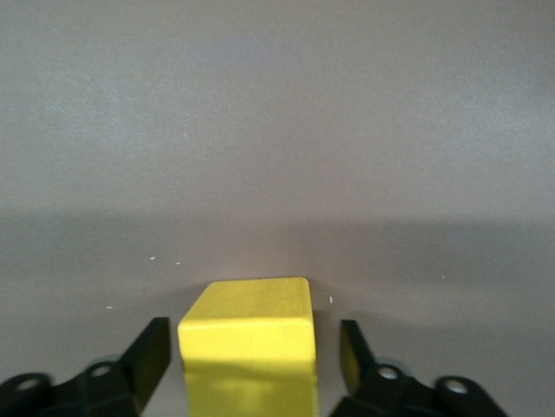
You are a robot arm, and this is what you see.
How far is the surface at (235, 301) to the block near (247, 348)?
Answer:
About 24 millimeters
Estimate the distance from the camera to the surface at (257, 189).
Answer:
About 162 millimeters
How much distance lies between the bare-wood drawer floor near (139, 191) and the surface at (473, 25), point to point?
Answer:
No bare-wood drawer floor in view
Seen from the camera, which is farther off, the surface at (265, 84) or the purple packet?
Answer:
Not in the image
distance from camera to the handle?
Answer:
Handle not visible
From the camera's point of view, is the surface at (145, 203) more than 77 millimeters away? Yes or no?
Answer:
Yes
